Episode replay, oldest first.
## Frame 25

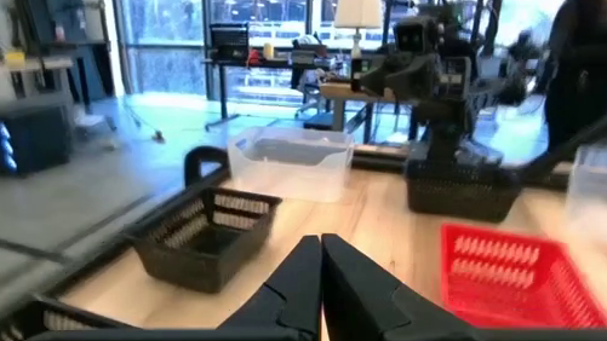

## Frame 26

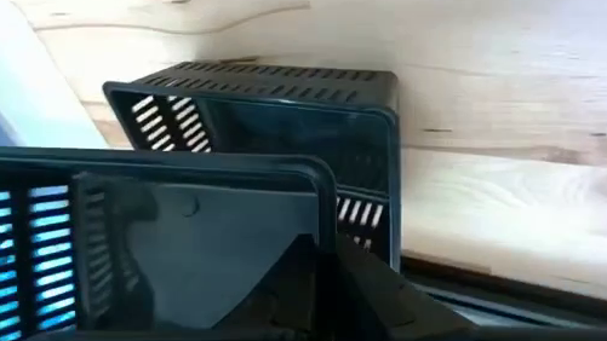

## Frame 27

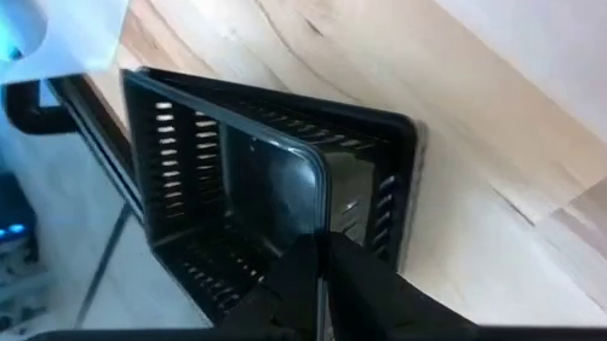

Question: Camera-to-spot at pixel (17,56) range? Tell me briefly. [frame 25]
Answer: Somewhere near 3.24m.

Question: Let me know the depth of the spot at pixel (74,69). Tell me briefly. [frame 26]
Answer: Depth: 0.30m.

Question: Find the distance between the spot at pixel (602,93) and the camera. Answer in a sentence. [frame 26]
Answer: It's about 0.16m away.

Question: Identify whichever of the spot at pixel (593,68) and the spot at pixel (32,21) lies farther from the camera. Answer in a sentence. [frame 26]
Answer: The spot at pixel (32,21) is the farther one.

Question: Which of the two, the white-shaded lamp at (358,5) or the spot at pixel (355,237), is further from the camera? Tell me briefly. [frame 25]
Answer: Probably the white-shaded lamp at (358,5).

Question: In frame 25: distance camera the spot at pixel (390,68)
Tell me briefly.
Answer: 0.59m.

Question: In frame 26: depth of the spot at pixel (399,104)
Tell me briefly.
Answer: Roughly 0.20m from the viewpoint.

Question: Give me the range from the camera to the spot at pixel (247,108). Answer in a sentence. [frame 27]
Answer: It's 0.17m away.

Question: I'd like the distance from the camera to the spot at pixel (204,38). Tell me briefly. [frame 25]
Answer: Somewhere near 4.62m.

